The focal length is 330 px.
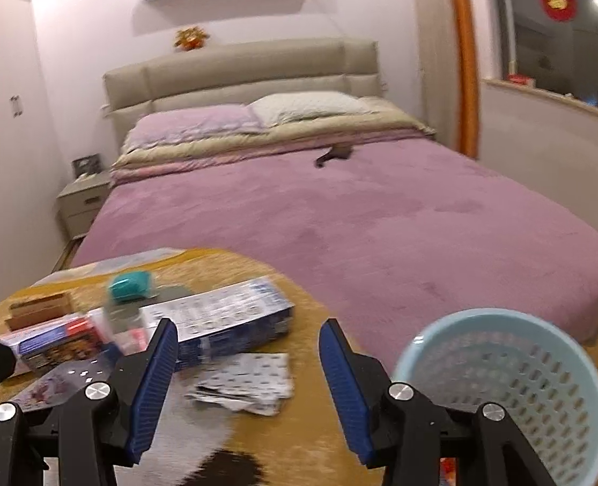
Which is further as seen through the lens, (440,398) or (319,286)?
(319,286)

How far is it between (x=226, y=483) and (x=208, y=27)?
239.4 cm

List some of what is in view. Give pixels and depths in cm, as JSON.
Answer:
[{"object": "round table", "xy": [285, 442], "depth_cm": 22.1}, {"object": "long printed white-and-blue carton", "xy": [220, 324], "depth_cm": 27.0}, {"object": "brown cardboard box", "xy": [41, 310], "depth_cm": 27.6}, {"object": "folded patterned paper", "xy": [247, 375], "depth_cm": 27.2}, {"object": "bed", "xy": [360, 222], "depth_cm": 92.7}, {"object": "round teal cap", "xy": [129, 286], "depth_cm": 35.1}]

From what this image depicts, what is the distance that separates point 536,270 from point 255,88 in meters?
1.863

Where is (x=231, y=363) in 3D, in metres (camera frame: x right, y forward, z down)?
(-0.058, 0.278, 0.108)

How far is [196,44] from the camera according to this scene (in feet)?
5.994

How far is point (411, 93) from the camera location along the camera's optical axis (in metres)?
2.432

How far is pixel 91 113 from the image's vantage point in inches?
73.68

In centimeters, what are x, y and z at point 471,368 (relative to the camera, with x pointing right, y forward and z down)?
(23.5, 37.7, 16.2)

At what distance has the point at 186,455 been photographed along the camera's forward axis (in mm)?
209

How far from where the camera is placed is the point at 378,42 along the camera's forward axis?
219.7 cm

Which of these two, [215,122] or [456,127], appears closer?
[215,122]

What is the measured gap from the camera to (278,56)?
193.3cm

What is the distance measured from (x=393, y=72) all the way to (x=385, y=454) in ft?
9.097

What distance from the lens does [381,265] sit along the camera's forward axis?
2.438 ft

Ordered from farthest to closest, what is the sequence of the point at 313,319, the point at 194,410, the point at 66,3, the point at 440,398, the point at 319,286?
the point at 66,3, the point at 319,286, the point at 440,398, the point at 313,319, the point at 194,410

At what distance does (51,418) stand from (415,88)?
9.513ft

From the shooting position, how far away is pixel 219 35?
6.226 feet
